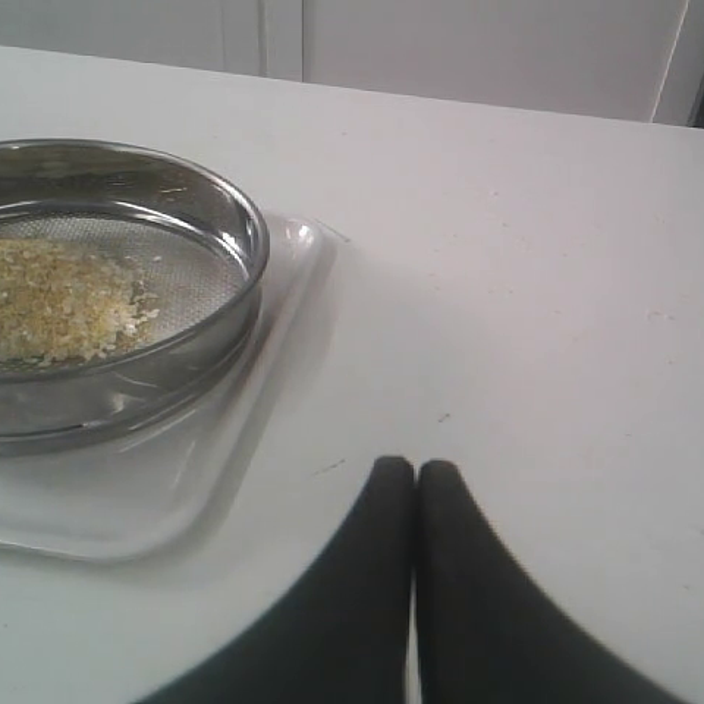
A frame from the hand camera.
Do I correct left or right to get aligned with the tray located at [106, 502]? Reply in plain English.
Horizontally, the tray is offset from the gripper to the left.
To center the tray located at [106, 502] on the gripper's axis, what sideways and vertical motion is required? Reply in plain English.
To center the tray located at [106, 502] on the tool axis, the gripper moves 4.8 in left and 3.9 in down.
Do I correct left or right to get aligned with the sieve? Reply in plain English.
Horizontally, the sieve is offset from the gripper to the left.
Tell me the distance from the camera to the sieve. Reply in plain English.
The distance from the camera to the sieve comes out to 17.0 in.
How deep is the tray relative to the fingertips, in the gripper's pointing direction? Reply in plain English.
For the fingertips to be even with the tray, the arm must advance 5.9 in.
